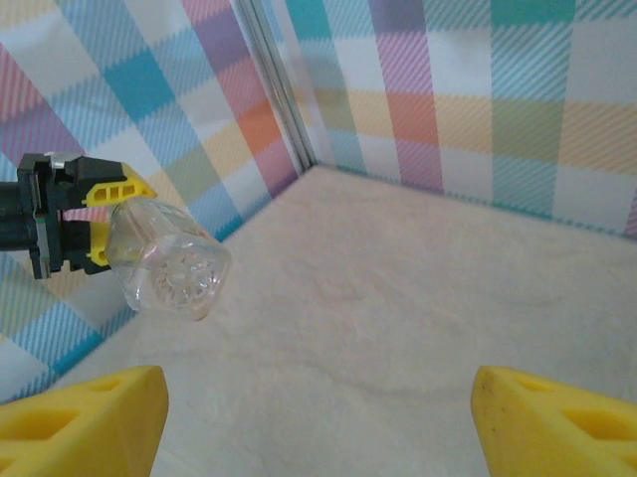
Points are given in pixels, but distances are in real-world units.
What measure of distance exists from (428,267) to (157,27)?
0.561 meters

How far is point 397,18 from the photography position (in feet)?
1.756

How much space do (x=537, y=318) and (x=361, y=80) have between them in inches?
17.68

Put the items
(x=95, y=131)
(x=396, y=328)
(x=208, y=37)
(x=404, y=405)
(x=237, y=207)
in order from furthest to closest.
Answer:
(x=237, y=207), (x=208, y=37), (x=95, y=131), (x=396, y=328), (x=404, y=405)

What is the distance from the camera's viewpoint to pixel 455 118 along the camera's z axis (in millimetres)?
576

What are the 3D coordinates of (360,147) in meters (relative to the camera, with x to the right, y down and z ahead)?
(0.092, -0.181, 0.764)

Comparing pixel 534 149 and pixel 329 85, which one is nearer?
pixel 534 149

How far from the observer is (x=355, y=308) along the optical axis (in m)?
0.537

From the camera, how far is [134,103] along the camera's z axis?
24.69 inches

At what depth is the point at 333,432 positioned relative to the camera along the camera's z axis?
421 mm

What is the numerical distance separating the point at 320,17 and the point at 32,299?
64.1 cm

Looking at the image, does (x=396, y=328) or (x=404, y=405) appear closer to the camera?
(x=404, y=405)

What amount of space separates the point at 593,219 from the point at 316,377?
1.400 feet

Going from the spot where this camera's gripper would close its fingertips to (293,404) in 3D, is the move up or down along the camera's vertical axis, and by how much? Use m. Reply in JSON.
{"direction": "down", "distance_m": 0.160}

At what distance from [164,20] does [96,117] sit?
19.1 cm

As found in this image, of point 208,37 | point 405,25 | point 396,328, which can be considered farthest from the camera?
point 208,37

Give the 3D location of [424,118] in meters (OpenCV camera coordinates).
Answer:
(0.174, -0.191, 0.614)

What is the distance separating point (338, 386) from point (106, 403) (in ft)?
1.377

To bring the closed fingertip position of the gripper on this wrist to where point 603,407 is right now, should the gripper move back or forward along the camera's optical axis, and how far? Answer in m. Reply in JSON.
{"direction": "back", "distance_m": 0.023}

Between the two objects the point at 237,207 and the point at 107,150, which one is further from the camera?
the point at 237,207

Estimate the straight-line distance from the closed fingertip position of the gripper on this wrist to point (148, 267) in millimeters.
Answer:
179

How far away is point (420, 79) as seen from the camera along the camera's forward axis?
1.878ft

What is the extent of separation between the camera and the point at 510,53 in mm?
465

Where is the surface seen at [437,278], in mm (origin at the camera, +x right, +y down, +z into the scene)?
(168, 53, 532)

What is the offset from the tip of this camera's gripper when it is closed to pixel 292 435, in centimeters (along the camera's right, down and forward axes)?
(-2.6, 18.3, 34.0)

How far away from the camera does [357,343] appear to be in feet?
1.627

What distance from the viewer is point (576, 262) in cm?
48.4
